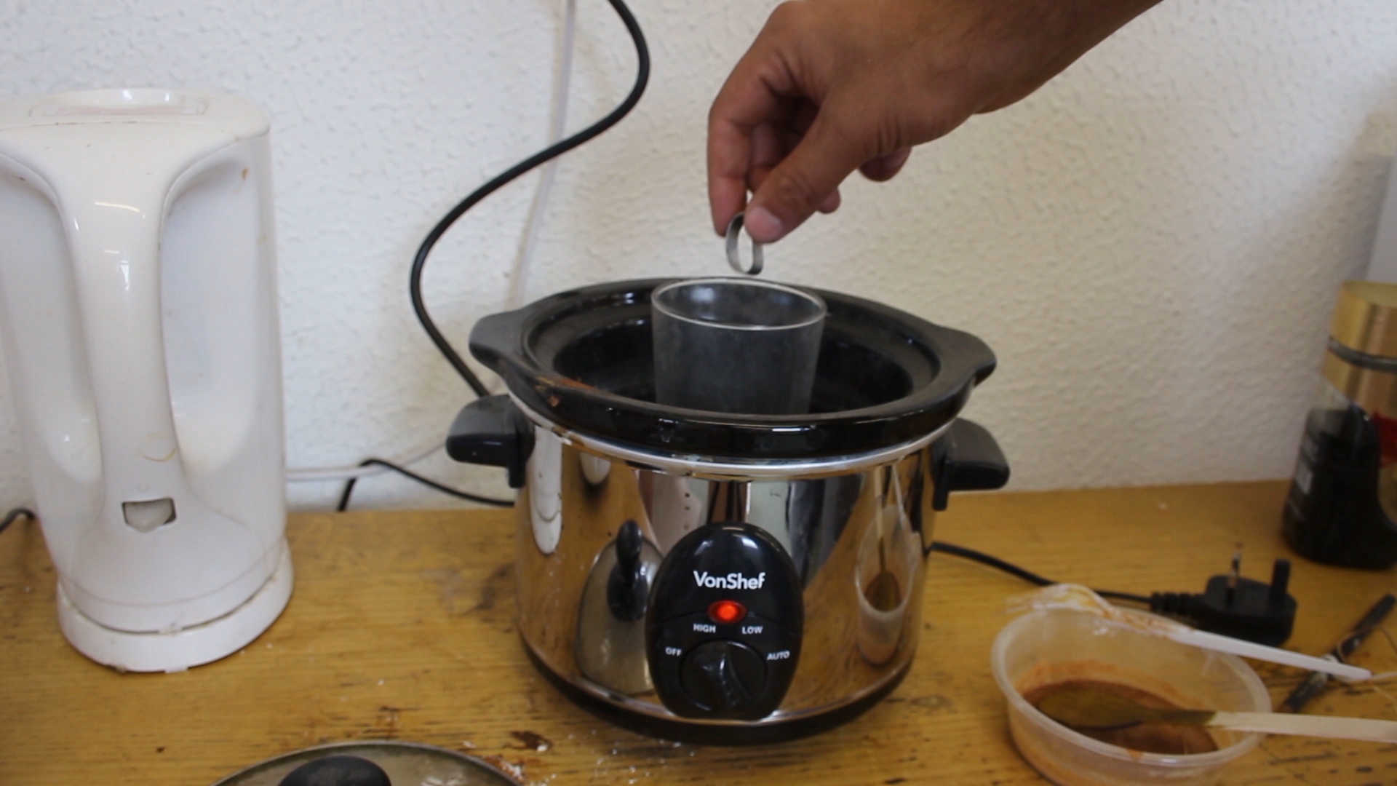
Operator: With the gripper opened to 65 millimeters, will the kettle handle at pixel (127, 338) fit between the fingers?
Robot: Yes.
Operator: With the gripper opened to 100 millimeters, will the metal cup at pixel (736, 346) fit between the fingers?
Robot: Yes.
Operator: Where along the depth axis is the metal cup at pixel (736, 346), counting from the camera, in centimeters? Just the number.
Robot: 65.3
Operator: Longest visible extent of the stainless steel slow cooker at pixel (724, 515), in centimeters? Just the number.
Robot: 25.5
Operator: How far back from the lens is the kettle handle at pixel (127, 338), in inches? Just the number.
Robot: 22.9
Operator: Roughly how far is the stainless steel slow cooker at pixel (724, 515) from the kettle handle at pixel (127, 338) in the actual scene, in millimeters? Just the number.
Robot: 265
